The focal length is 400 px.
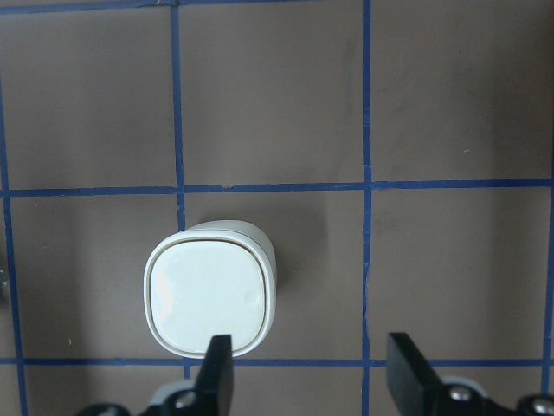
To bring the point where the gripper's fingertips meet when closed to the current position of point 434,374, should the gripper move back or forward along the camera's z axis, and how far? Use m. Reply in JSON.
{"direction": "back", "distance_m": 0.038}

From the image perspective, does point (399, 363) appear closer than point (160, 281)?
Yes

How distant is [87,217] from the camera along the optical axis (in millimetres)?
530

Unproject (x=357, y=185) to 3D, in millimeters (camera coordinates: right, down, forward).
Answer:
(100, -29, 511)

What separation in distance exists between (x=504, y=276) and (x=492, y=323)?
65 millimetres

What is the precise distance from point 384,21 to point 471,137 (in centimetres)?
17.7

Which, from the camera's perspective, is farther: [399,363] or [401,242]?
[401,242]

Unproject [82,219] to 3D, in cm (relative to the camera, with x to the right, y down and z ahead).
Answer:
(-25.8, 1.5, 53.0)

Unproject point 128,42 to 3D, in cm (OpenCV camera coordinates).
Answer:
(-18.7, -20.6, 50.1)

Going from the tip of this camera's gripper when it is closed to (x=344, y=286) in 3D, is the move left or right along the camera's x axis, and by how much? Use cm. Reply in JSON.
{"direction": "right", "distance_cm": 7.3}

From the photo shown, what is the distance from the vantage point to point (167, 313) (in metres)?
0.40

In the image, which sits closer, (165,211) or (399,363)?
(399,363)

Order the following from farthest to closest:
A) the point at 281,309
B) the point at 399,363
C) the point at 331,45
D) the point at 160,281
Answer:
the point at 281,309 → the point at 331,45 → the point at 160,281 → the point at 399,363

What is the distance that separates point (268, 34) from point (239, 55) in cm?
4.4

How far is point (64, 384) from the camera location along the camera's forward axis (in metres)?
0.56

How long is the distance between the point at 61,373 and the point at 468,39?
691mm

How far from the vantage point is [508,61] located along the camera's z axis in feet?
1.59

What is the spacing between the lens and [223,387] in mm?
125

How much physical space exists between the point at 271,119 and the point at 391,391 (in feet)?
1.33

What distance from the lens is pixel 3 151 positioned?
1.715ft

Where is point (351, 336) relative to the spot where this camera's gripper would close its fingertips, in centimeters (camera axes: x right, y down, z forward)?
(8.5, 11.2, 37.2)

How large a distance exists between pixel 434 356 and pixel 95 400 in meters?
0.47

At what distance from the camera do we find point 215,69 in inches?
19.74

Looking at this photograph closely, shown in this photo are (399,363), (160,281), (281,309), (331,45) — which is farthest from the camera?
(281,309)

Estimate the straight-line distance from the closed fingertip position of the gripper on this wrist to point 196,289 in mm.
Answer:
250

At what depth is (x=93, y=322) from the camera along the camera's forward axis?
1.792 ft

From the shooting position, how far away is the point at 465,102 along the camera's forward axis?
0.49 metres
